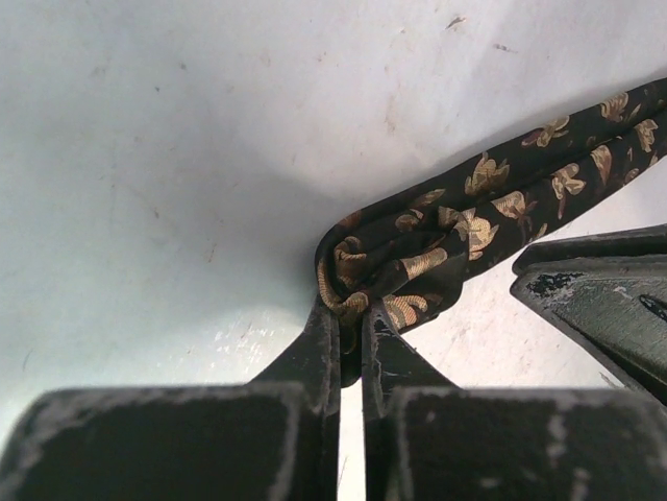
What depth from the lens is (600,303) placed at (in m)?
0.12

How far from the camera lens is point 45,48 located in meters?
0.09

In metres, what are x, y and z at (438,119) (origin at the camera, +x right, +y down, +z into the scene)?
(0.040, -0.050, 0.168)

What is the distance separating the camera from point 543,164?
0.21 meters

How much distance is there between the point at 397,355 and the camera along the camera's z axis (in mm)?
92

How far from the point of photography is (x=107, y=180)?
10.7 cm

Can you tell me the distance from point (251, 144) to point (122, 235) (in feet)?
0.13

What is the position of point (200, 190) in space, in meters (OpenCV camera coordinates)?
(-0.035, -0.016, 0.121)

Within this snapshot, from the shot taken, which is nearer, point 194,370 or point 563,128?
point 194,370

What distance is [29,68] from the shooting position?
92 mm

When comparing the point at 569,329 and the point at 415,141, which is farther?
the point at 415,141

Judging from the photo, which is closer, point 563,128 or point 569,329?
point 569,329

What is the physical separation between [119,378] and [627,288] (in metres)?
0.14

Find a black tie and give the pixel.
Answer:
(501, 193)

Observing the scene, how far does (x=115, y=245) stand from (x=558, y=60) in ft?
0.67

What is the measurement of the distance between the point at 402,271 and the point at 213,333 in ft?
0.20

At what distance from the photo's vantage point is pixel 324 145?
14.0 cm

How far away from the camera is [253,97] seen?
0.12m
